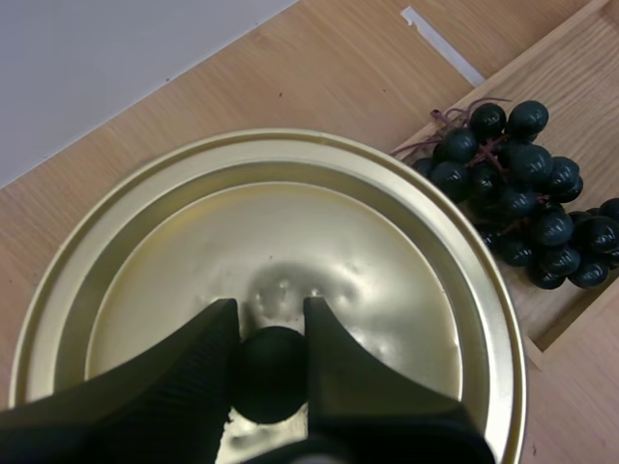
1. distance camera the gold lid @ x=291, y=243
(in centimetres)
About 14.7 cm.
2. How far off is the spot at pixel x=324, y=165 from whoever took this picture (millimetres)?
About 145 mm.
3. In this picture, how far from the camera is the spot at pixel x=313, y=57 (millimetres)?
About 289 mm.
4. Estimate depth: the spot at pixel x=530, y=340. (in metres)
About 0.222 m.
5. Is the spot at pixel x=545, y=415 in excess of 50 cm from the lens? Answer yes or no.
No.
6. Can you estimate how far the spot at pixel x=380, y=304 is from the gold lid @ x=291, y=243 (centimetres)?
About 4.2 cm.
